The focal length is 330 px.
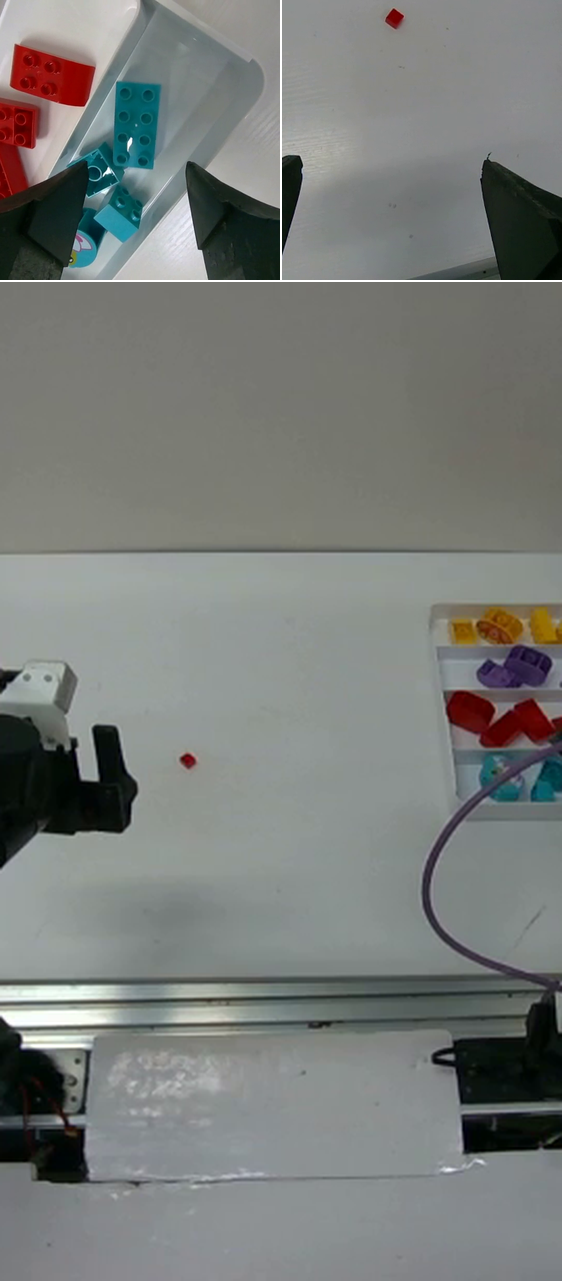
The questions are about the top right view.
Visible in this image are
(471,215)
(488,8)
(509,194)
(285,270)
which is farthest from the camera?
(488,8)

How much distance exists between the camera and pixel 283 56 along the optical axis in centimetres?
36.0

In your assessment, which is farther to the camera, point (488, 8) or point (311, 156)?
point (488, 8)

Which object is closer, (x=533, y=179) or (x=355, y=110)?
(x=355, y=110)

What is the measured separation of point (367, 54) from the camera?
38.2 centimetres

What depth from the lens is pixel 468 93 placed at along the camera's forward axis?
407mm

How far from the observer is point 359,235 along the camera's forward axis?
36.3 cm

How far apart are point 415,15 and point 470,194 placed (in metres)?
0.225

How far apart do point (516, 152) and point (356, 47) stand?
9.05 inches

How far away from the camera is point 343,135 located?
0.368m

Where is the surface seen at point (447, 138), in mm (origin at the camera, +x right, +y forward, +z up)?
(29, 396, 2)

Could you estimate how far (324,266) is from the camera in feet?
1.156

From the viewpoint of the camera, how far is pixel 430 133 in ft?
1.284

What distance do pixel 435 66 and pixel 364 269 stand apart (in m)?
0.246

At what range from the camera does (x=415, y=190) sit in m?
0.382

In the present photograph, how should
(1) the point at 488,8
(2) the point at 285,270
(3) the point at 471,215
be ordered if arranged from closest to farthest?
1. (2) the point at 285,270
2. (3) the point at 471,215
3. (1) the point at 488,8

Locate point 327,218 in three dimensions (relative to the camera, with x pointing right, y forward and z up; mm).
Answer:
(-103, 357, -85)

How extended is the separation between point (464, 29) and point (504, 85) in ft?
0.282

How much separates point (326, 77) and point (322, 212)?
150 millimetres

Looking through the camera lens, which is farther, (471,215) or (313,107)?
(471,215)

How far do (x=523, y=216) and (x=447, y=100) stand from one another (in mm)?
308

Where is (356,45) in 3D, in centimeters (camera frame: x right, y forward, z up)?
(-7.6, 38.0, 11.0)

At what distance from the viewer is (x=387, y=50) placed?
0.388m
